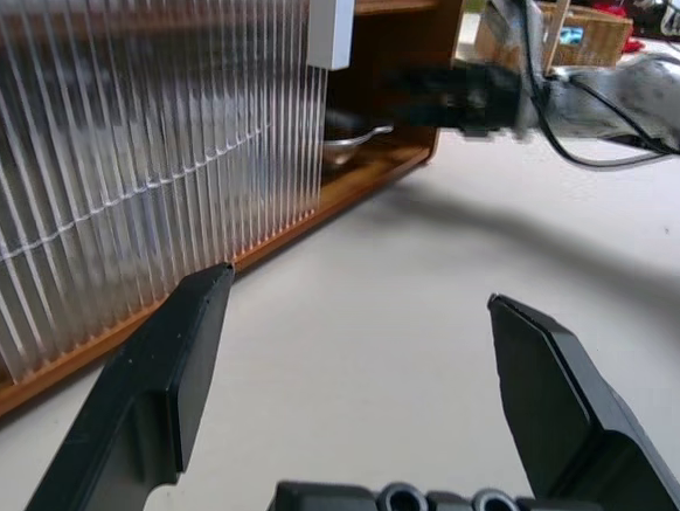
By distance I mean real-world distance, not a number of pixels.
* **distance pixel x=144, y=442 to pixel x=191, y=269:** 218 millimeters.
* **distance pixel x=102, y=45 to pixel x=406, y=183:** 334 millimeters.
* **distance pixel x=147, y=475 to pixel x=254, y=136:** 235 millimeters.
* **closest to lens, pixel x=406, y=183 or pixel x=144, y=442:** Pixel x=144, y=442.
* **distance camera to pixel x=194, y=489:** 199 millimeters.
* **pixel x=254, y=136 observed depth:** 281 millimeters.
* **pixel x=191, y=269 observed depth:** 278 millimeters.
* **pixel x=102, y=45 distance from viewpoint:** 188 millimeters.
